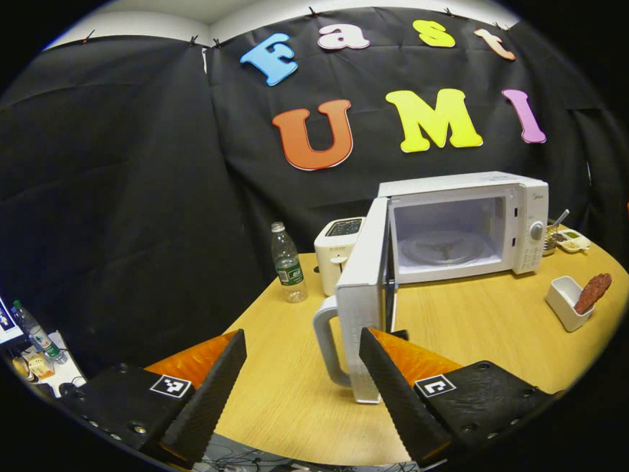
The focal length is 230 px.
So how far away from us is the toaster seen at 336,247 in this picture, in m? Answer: 0.463 metres.
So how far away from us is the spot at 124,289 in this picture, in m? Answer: 0.539 metres.
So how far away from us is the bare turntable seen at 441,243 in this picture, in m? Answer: 0.551 metres.
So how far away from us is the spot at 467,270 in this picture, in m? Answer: 0.433 metres.
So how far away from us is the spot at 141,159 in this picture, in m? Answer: 0.571 metres.
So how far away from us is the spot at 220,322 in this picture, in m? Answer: 0.784 metres.
